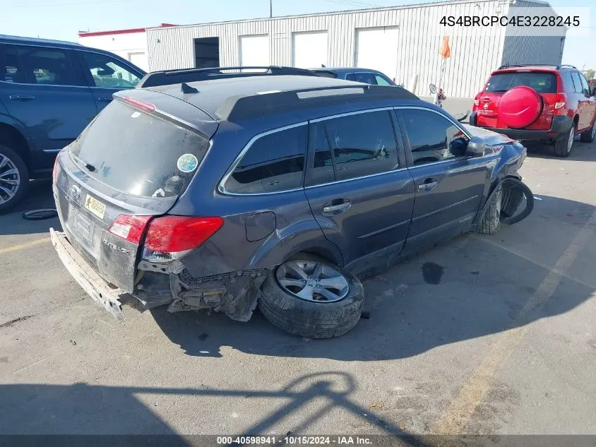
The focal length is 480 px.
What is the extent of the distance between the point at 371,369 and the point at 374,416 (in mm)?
443

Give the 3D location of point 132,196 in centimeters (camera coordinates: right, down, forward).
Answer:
(-102, -17, 293)

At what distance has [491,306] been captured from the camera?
402 cm

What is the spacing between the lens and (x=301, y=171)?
3.35 meters

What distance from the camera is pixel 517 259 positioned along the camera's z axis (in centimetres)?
499

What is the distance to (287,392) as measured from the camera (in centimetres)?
292

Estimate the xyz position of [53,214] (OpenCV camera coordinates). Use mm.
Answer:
(-2968, -111, 5775)

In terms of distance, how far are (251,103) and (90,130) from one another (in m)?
1.45

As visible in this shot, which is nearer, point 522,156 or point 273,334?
point 273,334

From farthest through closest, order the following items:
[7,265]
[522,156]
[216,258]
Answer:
[522,156]
[7,265]
[216,258]

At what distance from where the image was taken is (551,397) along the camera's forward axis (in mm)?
2929

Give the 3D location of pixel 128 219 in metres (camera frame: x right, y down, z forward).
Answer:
(-1.01, -0.02, 2.84)

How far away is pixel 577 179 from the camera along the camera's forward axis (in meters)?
8.48

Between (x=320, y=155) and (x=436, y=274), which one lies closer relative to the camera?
(x=320, y=155)

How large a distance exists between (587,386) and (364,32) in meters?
22.5

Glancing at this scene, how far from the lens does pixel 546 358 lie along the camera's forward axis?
333 centimetres

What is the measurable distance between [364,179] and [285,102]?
880mm

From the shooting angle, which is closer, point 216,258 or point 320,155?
point 216,258

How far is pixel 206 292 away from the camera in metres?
3.03

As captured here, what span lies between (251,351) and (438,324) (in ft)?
4.87

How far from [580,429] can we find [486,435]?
1.79 feet

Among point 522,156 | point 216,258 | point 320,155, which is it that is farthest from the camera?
point 522,156

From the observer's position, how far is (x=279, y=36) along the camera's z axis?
25.9 meters
